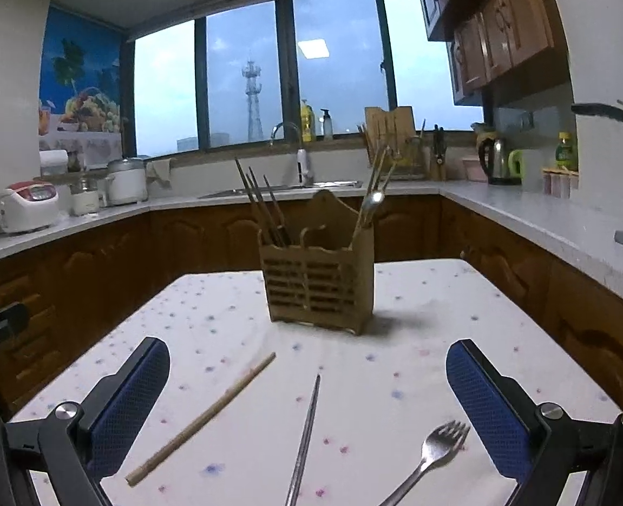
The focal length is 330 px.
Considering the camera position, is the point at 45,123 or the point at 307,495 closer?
the point at 307,495

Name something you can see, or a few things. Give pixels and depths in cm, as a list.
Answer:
- metal chopstick (299, 466): 21.9 cm
- fork (400, 486): 18.8 cm
- wooden utensil holder (319, 280): 42.5 cm
- wooden chopstick (202, 419): 27.2 cm
- kettle (496, 161): 132.3 cm

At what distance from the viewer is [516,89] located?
1173 mm

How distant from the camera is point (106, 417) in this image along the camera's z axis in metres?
0.06

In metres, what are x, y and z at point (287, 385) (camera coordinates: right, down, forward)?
(-0.024, 0.136, 0.326)

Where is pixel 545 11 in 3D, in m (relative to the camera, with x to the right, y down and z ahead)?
(0.666, -0.669, 0.569)

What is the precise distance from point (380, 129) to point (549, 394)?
1615 millimetres

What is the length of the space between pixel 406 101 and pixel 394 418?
2.00m

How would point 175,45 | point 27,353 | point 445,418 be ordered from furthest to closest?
point 175,45 → point 27,353 → point 445,418

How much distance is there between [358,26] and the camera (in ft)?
5.88

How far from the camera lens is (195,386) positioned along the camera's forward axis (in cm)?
32.4

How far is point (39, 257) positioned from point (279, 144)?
4.692 feet

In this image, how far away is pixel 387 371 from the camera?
33.4 centimetres

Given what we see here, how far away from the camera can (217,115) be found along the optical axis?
2.07 metres

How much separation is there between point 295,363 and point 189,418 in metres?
0.14

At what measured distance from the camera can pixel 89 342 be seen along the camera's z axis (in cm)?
110.5

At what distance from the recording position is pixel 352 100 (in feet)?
6.31

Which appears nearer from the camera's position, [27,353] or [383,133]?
[27,353]
